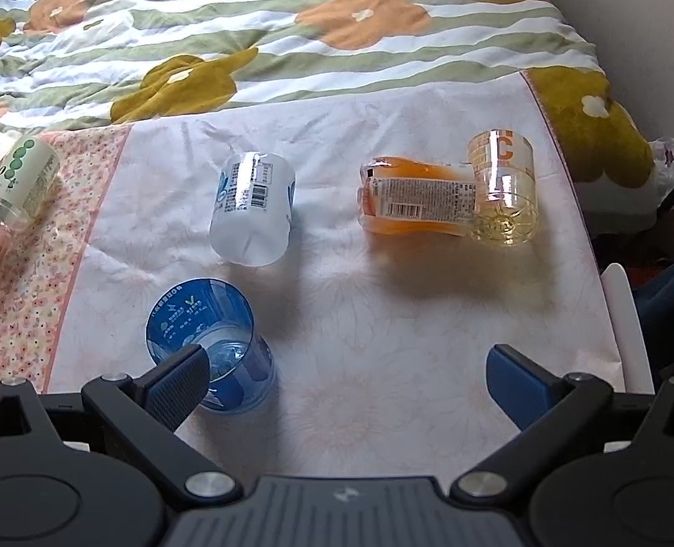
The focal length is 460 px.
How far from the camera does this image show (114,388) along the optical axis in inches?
3.37

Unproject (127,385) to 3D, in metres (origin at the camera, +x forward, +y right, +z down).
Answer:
(0.095, -0.047, 0.026)

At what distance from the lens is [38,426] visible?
6.7cm

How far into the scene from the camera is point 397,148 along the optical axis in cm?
42.2

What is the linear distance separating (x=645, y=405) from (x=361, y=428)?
0.776ft

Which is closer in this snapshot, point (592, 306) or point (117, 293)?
point (592, 306)

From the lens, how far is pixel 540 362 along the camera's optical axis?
308 millimetres

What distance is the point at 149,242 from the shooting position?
38.5 cm

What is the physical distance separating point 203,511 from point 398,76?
0.75m

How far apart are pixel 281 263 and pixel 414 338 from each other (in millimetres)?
119

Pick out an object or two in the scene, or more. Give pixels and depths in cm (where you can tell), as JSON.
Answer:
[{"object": "clear yellowish cup", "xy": [504, 188]}, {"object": "pale green cup", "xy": [18, 185], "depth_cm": 37.1}, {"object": "blue cup", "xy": [208, 344]}, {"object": "blue label", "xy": [231, 188], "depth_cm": 33.4}, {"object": "orange cup", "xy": [414, 201], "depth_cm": 33.0}]

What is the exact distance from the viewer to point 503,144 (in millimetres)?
339

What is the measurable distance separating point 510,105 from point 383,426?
1.129 ft

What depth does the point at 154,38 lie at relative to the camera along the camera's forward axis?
90.5 cm

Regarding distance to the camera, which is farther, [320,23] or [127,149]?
[320,23]

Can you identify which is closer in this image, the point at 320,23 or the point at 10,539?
the point at 10,539

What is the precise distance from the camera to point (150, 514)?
5.1cm

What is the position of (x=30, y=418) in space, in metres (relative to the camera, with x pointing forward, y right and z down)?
(0.069, -0.056, 0.028)
